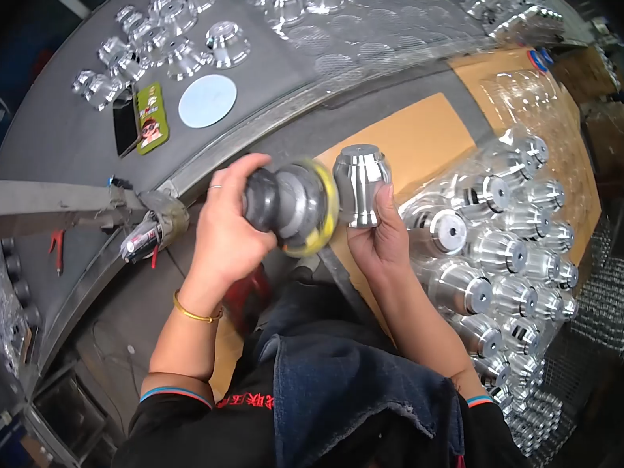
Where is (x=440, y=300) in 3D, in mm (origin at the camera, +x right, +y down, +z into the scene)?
(207, 104, 343)

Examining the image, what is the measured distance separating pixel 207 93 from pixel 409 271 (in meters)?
0.46

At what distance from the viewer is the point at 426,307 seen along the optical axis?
26.5cm

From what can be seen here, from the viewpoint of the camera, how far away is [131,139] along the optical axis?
14.01 inches

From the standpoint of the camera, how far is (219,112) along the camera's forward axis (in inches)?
15.05

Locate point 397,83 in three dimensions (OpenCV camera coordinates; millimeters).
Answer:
(174, -318, 417)

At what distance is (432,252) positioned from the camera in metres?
0.29

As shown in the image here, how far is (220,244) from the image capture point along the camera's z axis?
205 millimetres

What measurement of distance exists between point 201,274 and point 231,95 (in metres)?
0.34

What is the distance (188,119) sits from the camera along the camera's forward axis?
15.08 inches

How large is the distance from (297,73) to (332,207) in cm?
31.1

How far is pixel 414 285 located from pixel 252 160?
224mm

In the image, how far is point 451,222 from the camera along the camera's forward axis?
0.906 ft

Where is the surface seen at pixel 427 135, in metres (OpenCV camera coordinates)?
(0.231, -0.203, 0.425)

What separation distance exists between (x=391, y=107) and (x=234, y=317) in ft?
2.19

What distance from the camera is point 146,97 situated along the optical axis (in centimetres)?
36.4

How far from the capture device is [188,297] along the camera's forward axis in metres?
0.21
